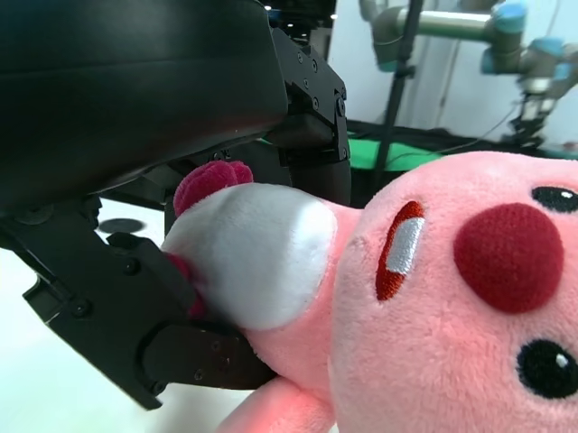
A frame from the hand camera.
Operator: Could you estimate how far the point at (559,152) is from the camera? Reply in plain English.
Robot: 120.3 cm or so.
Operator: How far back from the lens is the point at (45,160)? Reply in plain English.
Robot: About 5.5 cm.
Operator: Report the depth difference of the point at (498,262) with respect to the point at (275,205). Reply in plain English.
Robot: I'd say -3.9 cm.
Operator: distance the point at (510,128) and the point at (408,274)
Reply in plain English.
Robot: They're about 119.3 cm apart.
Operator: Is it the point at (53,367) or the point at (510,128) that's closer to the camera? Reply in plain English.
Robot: That's the point at (53,367).
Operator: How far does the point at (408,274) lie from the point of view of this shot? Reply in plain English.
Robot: 7.4 cm from the camera.
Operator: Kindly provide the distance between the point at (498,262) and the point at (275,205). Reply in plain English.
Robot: Roughly 6.0 cm in a straight line.
